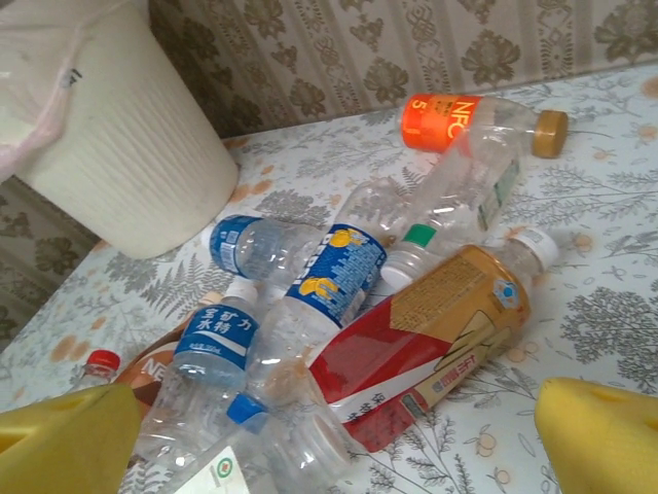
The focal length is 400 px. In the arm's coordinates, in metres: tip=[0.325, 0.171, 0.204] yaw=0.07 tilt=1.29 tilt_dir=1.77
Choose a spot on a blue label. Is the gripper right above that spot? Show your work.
Blue label: pixel (339, 275)
Going straight down, the gripper lands: below the picture
Gap right in the picture ≈ -0.053 m
Gap up in the picture ≈ 0.170 m
Picture right, in the arm's axes = (cos(yaw), sin(yaw)) = (cos(0.07), sin(0.07)) = (0.998, 0.070)
Picture up, in the arm's axes = (-sin(yaw), cos(yaw)) = (-0.070, 0.998)
Move = gap right · picture right + gap up · picture up = -0.053 · (0.998, 0.070) + 0.170 · (-0.070, 0.998) = (-0.065, 0.166) m
Target = tip + move = (0.325, 0.171) + (-0.065, 0.166) = (0.260, 0.337) m
Length of the move = √((-0.065)² + 0.166²) = 0.178 m
Lined up (within 0.02 m)? 0.178 ≥ 0.02, so no
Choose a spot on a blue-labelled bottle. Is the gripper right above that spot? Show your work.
Blue-labelled bottle: pixel (186, 421)
Going straight down, the gripper lands: below the picture
Gap right in the picture ≈ -0.213 m
Gap up in the picture ≈ 0.102 m
Picture right, in the arm's axes = (cos(yaw), sin(yaw)) = (cos(0.07), sin(0.07)) = (0.998, 0.070)
Picture up, in the arm's axes = (-sin(yaw), cos(yaw)) = (-0.070, 0.998)
Move = gap right · picture right + gap up · picture up = -0.213 · (0.998, 0.070) + 0.102 · (-0.070, 0.998) = (-0.220, 0.087) m
Target = tip + move = (0.325, 0.171) + (-0.220, 0.087) = (0.105, 0.258) m
Length of the move = √((-0.220)² + 0.087²) = 0.237 m
Lined up (within 0.02 m)? 0.237 ≥ 0.02, so no
